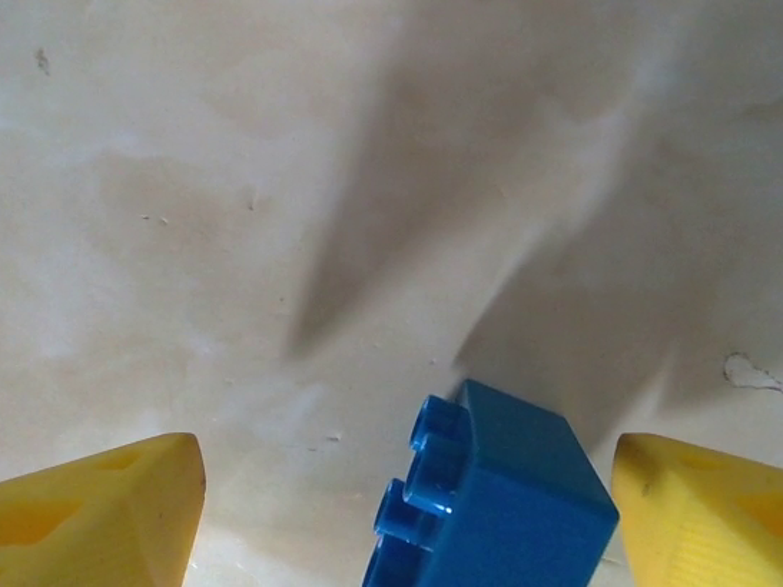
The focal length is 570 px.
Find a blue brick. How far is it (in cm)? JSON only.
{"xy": [500, 508], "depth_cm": 6.9}
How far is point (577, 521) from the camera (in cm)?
6.9
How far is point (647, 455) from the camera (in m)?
0.08
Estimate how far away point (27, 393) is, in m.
0.10
